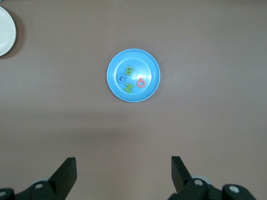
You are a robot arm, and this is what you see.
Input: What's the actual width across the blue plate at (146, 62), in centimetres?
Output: 20.1 cm.
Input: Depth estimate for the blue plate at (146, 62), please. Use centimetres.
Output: 61.2 cm.
